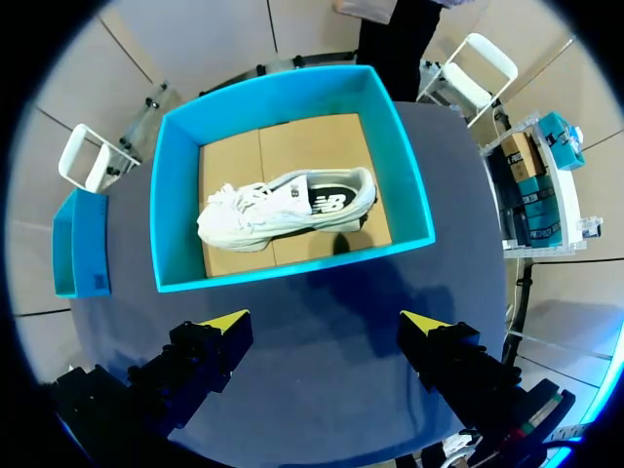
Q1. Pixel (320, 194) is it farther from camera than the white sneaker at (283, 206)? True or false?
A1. True.

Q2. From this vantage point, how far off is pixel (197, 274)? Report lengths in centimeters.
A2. 31.5 cm.

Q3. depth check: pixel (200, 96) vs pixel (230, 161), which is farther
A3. Pixel (200, 96).

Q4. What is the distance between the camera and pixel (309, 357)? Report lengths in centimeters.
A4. 34.1 cm.

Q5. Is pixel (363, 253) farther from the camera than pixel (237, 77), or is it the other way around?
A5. Pixel (237, 77).

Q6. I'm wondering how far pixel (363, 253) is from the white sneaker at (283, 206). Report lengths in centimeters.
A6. 11.4 cm.

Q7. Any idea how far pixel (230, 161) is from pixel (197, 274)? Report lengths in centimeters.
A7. 22.8 cm.

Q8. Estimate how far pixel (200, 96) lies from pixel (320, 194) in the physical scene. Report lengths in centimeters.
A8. 166.1 cm.

